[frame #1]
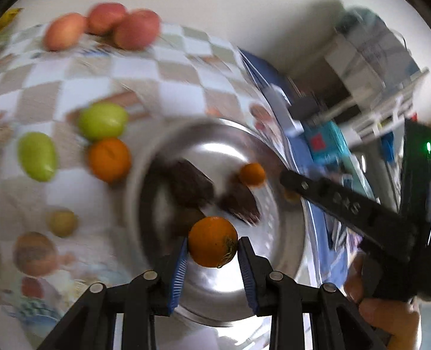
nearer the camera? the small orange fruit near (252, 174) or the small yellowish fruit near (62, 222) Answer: small yellowish fruit
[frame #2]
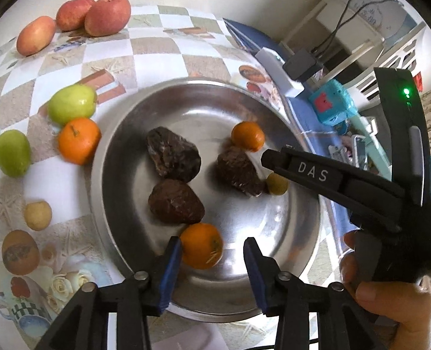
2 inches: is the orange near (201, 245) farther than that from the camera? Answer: yes
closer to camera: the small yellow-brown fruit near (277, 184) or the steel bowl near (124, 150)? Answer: steel bowl
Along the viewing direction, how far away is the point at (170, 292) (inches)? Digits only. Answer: 2.9
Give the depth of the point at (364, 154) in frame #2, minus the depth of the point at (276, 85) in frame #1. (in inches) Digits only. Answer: -6.9
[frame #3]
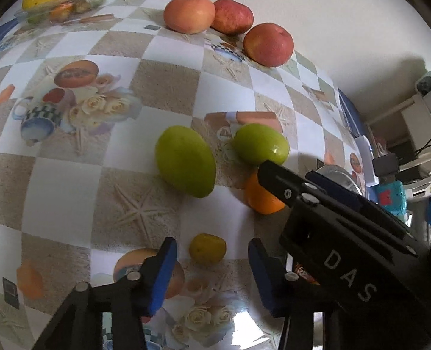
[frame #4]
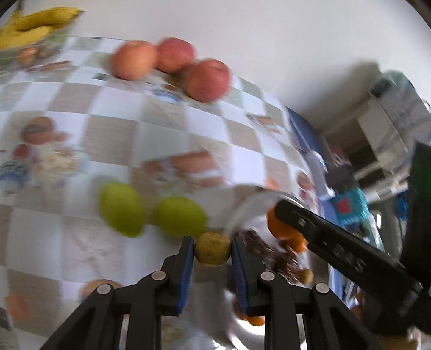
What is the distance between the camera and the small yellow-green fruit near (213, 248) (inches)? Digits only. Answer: 4.3
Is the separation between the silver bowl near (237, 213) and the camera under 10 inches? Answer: yes
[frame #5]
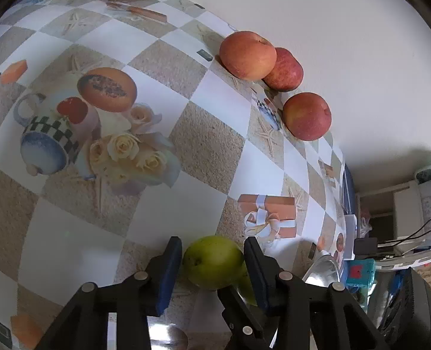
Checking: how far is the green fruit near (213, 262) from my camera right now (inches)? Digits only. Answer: 4.0
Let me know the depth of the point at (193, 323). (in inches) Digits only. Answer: 4.4
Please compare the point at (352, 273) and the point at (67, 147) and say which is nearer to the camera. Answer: point at (67, 147)
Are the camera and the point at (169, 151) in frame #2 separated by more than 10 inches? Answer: no
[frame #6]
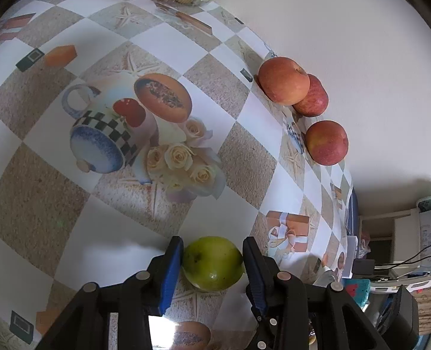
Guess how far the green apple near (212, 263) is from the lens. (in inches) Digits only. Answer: 3.9
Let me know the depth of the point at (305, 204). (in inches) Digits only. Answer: 9.0
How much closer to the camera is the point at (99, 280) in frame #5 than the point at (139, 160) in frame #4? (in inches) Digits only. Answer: 4.3
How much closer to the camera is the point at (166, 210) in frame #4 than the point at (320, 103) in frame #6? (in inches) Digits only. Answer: 3.8
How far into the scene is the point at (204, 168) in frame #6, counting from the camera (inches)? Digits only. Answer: 5.9
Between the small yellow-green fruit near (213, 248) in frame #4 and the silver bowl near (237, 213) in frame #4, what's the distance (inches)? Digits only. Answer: 3.6
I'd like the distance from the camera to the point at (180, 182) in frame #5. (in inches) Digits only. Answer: 5.4
